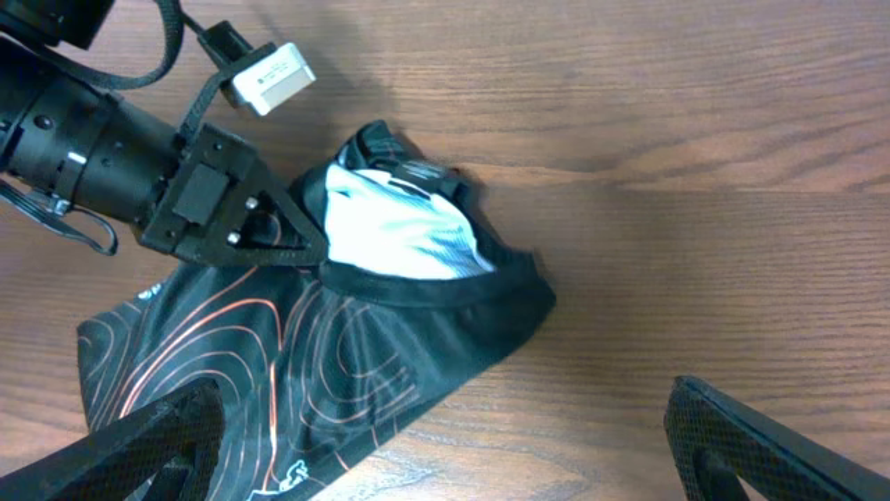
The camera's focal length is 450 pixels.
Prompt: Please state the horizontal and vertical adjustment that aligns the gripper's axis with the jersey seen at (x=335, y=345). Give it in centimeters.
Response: left 6.4, down 9.4

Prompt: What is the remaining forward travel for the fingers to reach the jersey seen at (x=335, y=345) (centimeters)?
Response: 15.0

